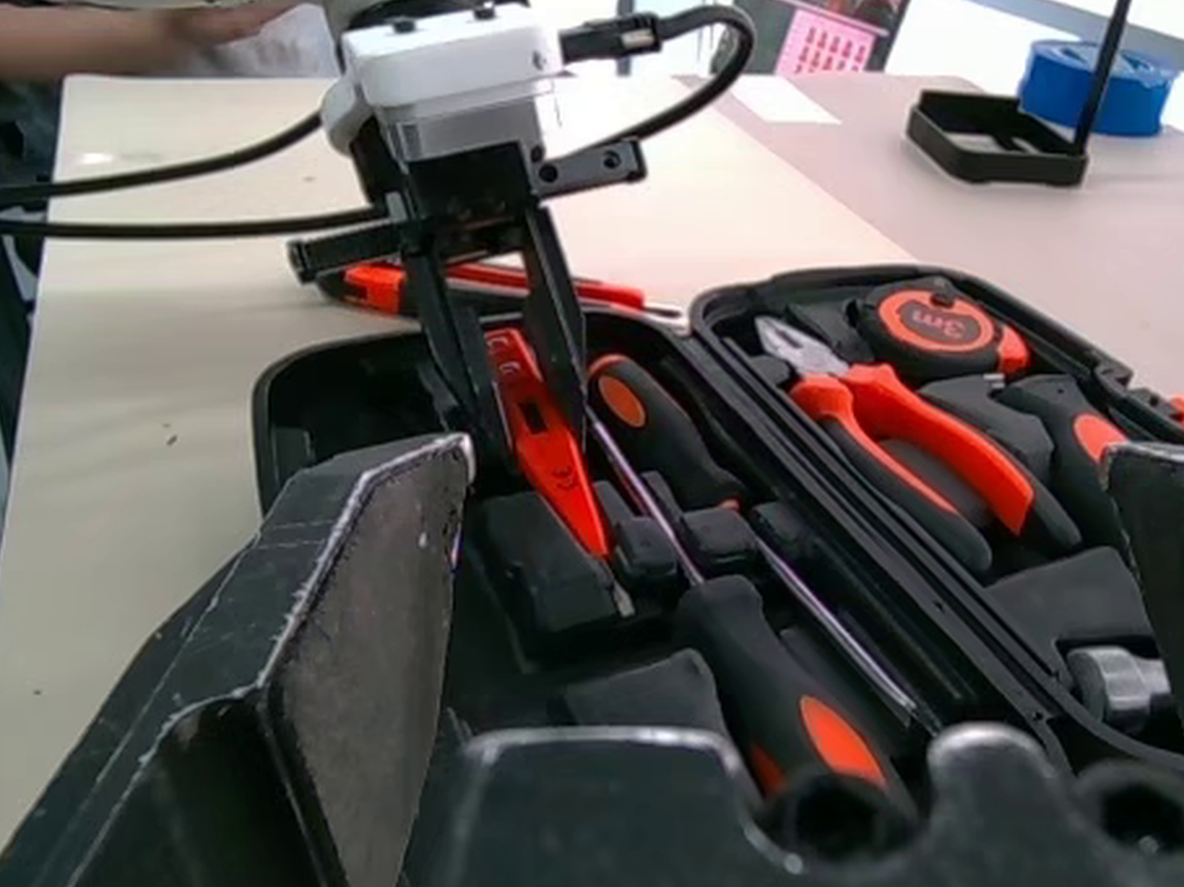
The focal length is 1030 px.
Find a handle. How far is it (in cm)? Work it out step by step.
Position in the image: (657, 433)
Opposite edges: (631, 457), (688, 415)
Size in the image = sqrt((688 - 631)^2 + (457 - 415)^2) = 71 px
Real size ≈ 2.2 cm
Distance from the camera = focal length * real size / size in the image = 1030 * 2.2 / 71 = 31.9 cm
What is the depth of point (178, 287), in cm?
40.9
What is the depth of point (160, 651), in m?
0.061
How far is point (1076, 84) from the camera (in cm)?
73.6
